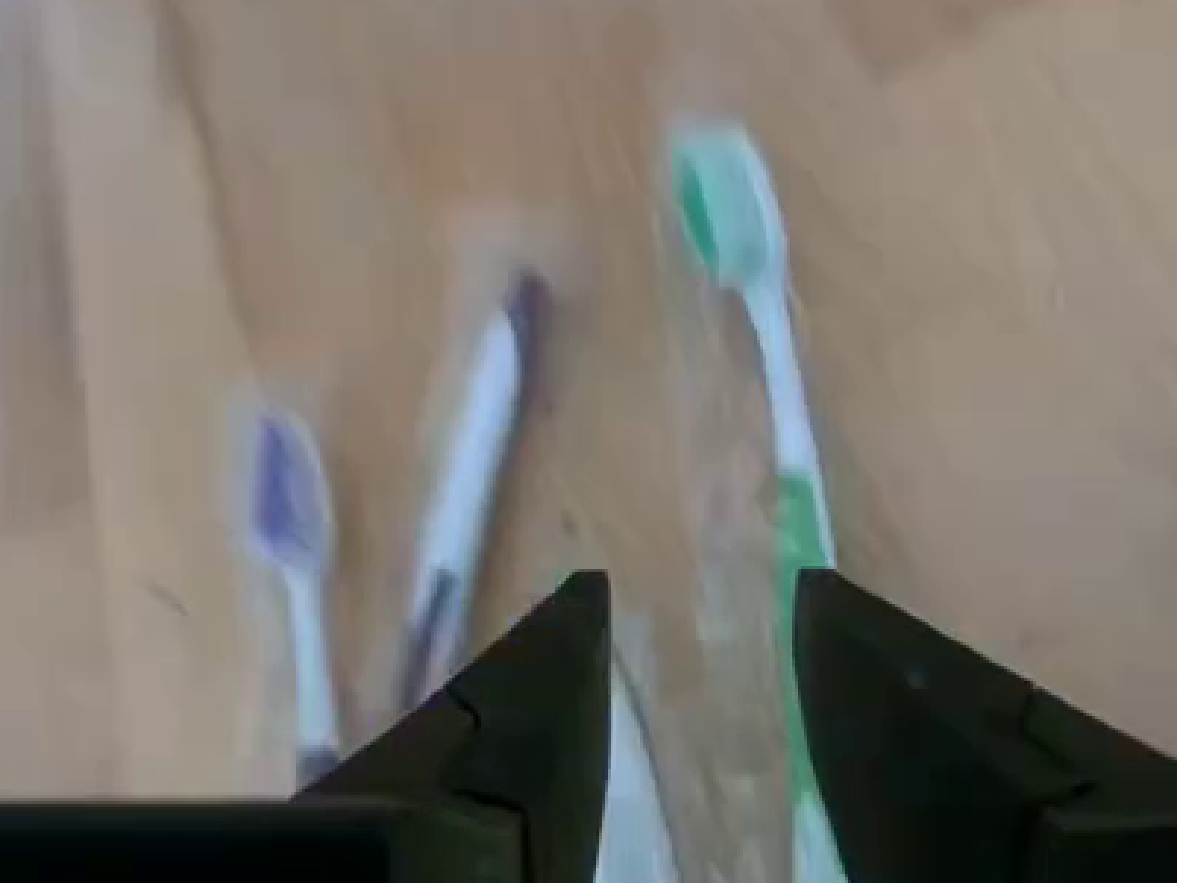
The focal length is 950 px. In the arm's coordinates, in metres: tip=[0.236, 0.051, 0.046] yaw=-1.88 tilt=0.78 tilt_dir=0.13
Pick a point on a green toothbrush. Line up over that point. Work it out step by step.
Green toothbrush: pixel (802, 535)
Spot straight below the gripper: (785, 648)
Offset right in the picture ≈ 0.004 m
Offset up in the picture ≈ 0.018 m
Picture right, in the arm's axes = (cos(yaw), sin(yaw)) = (cos(-1.88), sin(-1.88)) = (-0.304, -0.953)
Picture up, in the arm's axes = (-sin(yaw), cos(yaw)) = (0.953, -0.304)
Move = offset right × picture right + offset up × picture up = 0.004 × (-0.304, -0.953) + 0.018 × (0.953, -0.304) = (0.016, -0.009) m
Goal = tip + move = (0.236, 0.051) + (0.016, -0.009) = (0.252, 0.042) m
Length of the move = √(0.016² + (-0.009)²) = 0.018 m
Lined up before the move (within 0.02 m)? 0.018 < 0.02, so yes
